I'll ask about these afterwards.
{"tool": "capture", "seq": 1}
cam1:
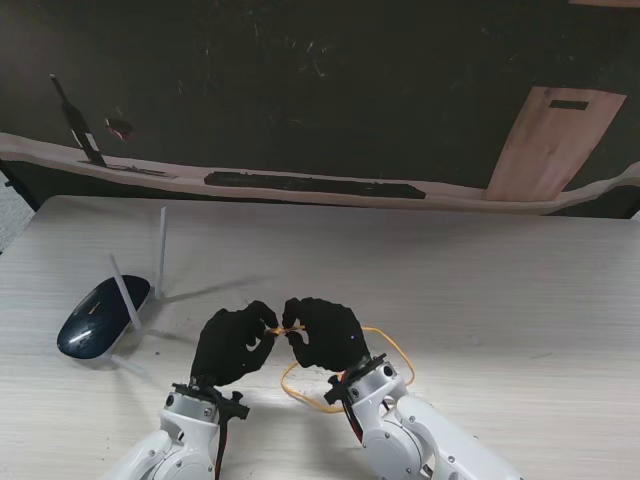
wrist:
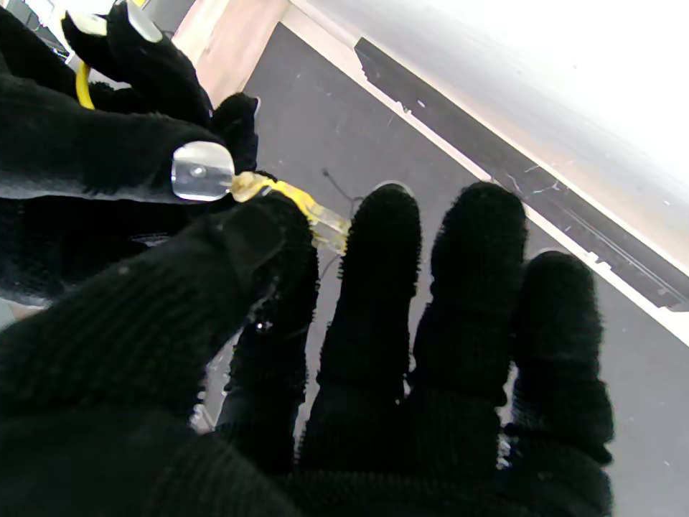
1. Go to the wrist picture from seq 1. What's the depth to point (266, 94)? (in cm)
73.4
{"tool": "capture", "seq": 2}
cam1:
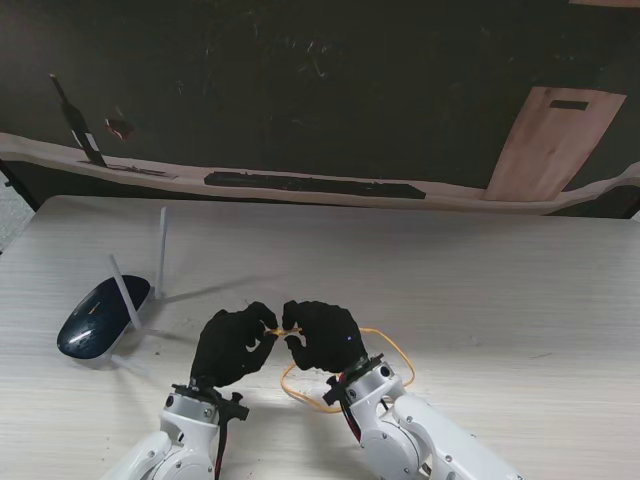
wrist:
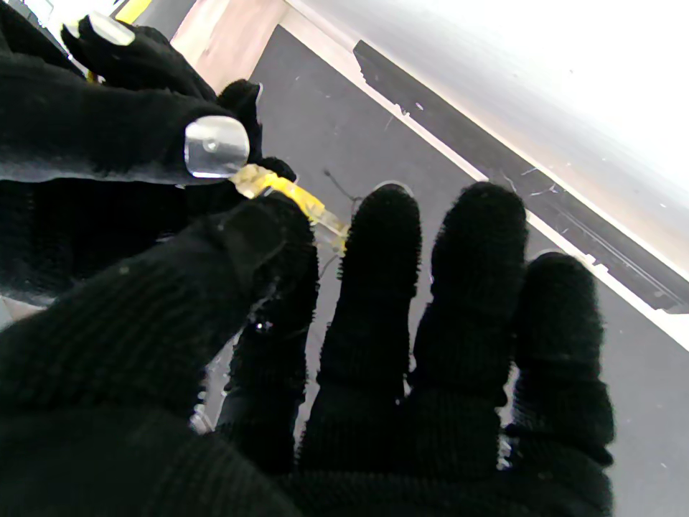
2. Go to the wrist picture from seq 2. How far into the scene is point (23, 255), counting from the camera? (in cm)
11.0
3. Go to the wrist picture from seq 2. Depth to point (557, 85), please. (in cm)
32.2
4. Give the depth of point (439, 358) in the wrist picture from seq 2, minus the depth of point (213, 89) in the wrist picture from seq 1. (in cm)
-67.9
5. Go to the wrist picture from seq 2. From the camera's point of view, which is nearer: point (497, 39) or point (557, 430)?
point (557, 430)
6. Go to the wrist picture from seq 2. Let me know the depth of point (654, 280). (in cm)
50.5
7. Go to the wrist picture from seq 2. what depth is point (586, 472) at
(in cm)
9.4
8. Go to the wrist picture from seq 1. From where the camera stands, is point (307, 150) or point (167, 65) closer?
point (167, 65)
